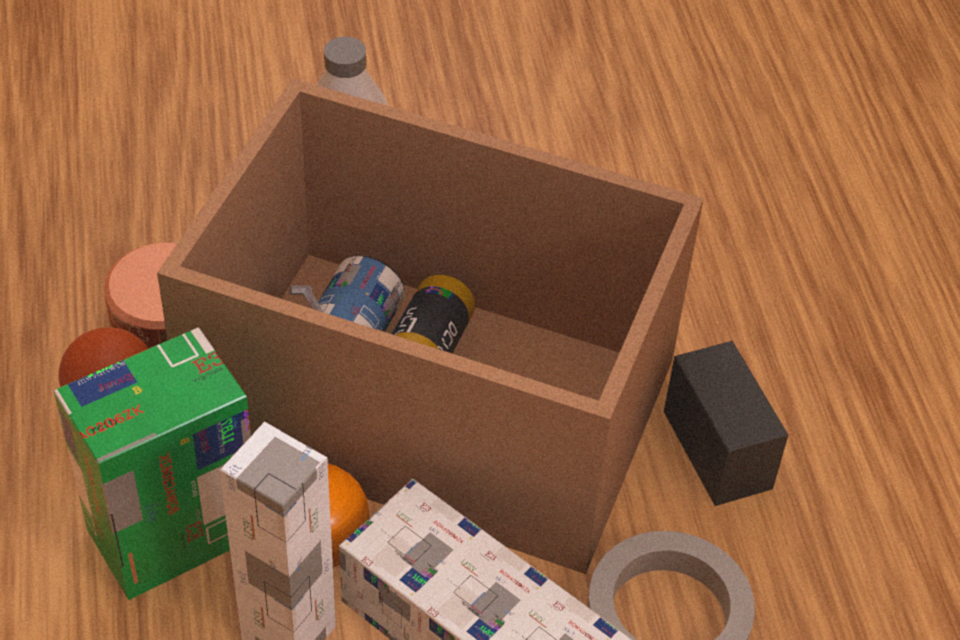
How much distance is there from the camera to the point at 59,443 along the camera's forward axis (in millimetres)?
1201

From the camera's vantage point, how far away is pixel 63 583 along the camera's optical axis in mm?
1127

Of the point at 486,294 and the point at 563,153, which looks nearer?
the point at 486,294

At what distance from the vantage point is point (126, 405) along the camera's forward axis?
1.033m

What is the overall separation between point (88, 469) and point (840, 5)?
84.3cm

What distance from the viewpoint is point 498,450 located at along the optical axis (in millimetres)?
1082

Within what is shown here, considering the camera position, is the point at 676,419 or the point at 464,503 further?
the point at 676,419

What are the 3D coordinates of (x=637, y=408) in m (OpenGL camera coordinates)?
(0.105, -0.059, -1.142)

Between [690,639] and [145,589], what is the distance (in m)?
0.356

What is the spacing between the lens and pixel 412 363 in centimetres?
105.0

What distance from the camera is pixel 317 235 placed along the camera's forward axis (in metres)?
1.301

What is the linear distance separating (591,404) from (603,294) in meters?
0.218

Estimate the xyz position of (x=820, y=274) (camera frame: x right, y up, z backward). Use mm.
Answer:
(264, 35, -1333)

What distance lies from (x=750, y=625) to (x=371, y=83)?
467 millimetres

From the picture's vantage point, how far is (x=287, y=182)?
4.028ft

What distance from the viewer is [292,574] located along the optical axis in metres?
1.007

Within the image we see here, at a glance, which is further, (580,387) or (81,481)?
(580,387)
